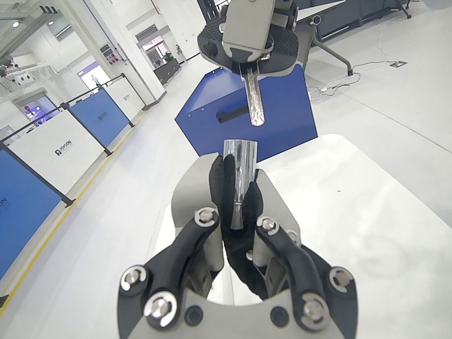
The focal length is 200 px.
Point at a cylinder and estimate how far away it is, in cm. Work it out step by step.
Location: (244, 150)
Edges: (235, 229), (240, 139)
Span in the image = √((240 - 235)² + (229 - 139)²) = 90 px
True span ≈ 5.1 cm
Depth = focal length × true span / span in the image = 200 × 5.1 / 90 = 11.3 cm
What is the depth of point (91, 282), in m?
1.459
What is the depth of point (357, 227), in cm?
36.0
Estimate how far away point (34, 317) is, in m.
1.420
